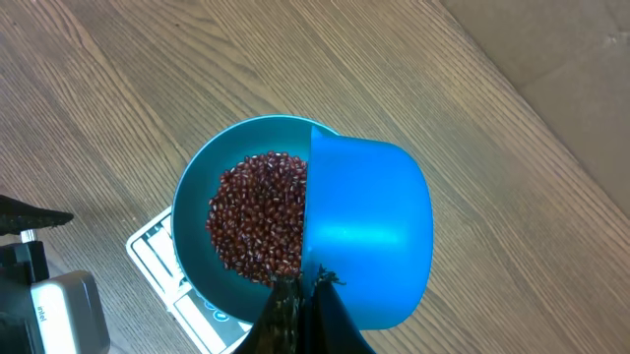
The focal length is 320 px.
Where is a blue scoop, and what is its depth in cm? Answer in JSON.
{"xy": [368, 221], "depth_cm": 9.7}
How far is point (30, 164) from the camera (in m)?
0.333
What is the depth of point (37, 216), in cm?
19.7
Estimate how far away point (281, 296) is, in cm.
7.6
